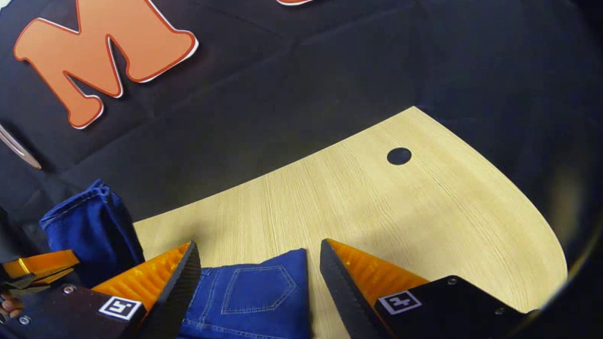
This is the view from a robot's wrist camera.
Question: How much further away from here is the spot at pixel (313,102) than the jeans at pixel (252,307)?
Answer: 0.175 m.

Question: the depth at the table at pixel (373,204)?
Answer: 0.436 m.

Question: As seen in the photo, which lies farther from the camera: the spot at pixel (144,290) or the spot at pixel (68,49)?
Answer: The spot at pixel (68,49).

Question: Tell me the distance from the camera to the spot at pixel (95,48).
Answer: 0.265 m.

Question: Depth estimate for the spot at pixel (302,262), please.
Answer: 0.380 m.

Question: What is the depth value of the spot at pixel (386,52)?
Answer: 0.440 m.

